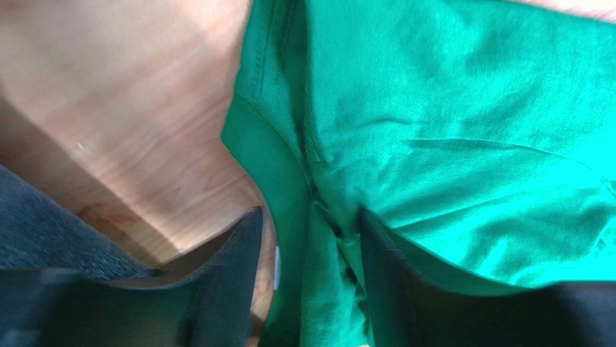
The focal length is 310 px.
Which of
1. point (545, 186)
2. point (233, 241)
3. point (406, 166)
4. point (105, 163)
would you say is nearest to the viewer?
point (233, 241)

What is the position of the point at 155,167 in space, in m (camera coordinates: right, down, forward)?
(-0.065, -0.004, 0.129)

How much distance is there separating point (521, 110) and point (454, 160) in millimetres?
39

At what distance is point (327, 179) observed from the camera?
0.454 feet

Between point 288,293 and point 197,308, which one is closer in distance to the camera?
point 197,308

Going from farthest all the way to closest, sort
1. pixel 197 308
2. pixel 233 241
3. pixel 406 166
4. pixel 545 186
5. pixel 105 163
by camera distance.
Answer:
1. pixel 545 186
2. pixel 406 166
3. pixel 105 163
4. pixel 233 241
5. pixel 197 308

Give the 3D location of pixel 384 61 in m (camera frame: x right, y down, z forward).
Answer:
(0.029, -0.046, 0.126)

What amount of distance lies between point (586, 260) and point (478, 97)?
0.441ft

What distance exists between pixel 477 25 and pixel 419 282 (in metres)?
0.12

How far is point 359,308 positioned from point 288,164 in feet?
0.29

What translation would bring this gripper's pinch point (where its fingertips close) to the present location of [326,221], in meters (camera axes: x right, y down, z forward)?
(0.007, 0.002, -0.001)

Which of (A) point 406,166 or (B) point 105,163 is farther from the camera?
(A) point 406,166

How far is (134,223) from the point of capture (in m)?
0.14

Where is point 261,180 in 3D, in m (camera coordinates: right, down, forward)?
(-0.022, 0.002, 0.139)

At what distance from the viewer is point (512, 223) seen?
17.7 cm

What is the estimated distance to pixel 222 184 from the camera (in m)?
0.14

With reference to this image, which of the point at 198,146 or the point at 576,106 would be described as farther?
the point at 576,106

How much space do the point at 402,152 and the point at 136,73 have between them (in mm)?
114

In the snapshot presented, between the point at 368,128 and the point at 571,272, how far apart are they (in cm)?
16.9

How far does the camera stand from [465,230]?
17.2 centimetres

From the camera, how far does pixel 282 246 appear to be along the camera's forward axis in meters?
0.16

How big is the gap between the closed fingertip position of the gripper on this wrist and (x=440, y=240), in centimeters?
7.6

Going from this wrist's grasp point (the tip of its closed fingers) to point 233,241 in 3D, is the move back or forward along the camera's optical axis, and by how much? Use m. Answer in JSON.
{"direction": "back", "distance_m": 0.050}

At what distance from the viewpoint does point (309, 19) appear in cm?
11.2

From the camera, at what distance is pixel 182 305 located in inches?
2.15

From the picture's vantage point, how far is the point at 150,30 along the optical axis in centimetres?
10.6

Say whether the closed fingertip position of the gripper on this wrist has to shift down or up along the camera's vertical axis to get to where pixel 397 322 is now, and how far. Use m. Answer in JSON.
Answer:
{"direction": "down", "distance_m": 0.018}
